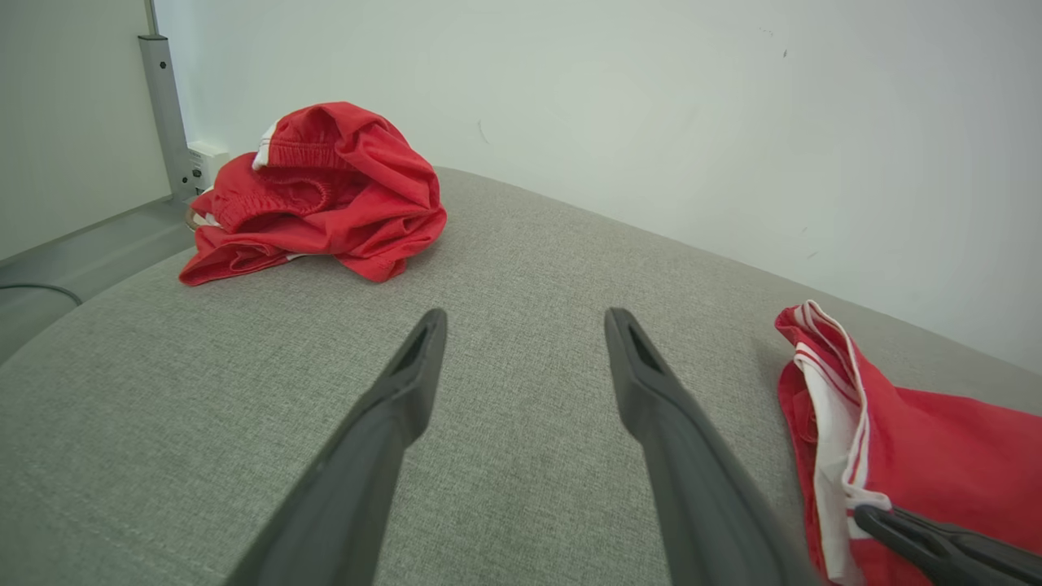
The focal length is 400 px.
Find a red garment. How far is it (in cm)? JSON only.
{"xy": [330, 194], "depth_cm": 27.9}
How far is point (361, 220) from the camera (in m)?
0.25
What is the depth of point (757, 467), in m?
0.21
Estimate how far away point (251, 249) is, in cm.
26.1
